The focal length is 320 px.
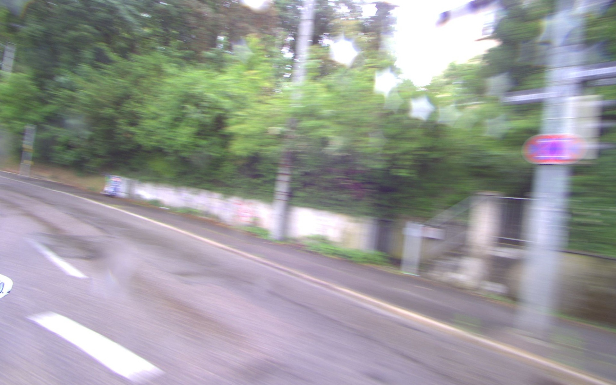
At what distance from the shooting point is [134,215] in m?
11.5

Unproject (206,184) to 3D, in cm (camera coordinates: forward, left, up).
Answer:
(1323, 432, 67)

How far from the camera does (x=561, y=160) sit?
427 centimetres

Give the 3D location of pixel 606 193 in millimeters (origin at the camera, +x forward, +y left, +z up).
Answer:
(5312, -4983, 119)

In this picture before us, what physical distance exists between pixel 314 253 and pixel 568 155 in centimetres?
596

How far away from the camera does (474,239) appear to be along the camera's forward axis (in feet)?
21.7

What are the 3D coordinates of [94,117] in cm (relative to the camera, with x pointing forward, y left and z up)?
(1516, 1030, 386)

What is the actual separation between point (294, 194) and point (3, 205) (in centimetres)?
900

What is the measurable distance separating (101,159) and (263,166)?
43.7 ft

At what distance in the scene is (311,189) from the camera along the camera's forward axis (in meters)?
9.33

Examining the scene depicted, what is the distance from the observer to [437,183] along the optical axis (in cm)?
858

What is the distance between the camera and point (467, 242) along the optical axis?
25.8 ft

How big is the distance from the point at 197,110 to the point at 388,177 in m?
8.34

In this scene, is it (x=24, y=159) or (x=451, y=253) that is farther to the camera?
(x=24, y=159)

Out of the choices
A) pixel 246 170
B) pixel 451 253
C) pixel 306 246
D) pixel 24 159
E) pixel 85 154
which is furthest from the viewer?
pixel 24 159

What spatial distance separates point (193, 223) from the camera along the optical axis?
11.4 metres

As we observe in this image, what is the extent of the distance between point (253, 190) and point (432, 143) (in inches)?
249

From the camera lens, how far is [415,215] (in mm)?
8722

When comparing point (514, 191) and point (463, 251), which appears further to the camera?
point (514, 191)

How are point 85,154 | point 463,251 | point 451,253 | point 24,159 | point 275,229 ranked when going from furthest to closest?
point 24,159 → point 85,154 → point 275,229 → point 451,253 → point 463,251

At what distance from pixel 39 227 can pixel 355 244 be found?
25.2ft

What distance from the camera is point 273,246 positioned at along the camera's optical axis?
9.05 metres

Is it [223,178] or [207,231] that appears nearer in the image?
[207,231]
